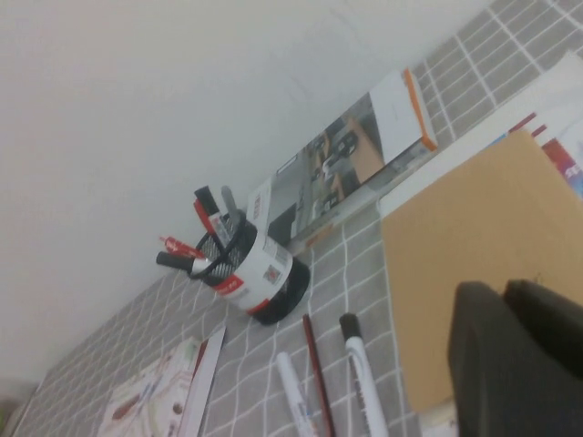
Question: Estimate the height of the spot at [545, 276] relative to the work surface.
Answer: 0.022 m.

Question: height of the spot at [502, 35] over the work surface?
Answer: 0.000 m.

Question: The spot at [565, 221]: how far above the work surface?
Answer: 0.021 m.

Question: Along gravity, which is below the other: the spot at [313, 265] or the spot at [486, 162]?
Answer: The spot at [313, 265].

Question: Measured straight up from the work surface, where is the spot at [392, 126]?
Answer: 0.024 m.

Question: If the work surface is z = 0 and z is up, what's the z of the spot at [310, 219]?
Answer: 0.024 m.

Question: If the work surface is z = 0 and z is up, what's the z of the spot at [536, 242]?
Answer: 0.022 m.

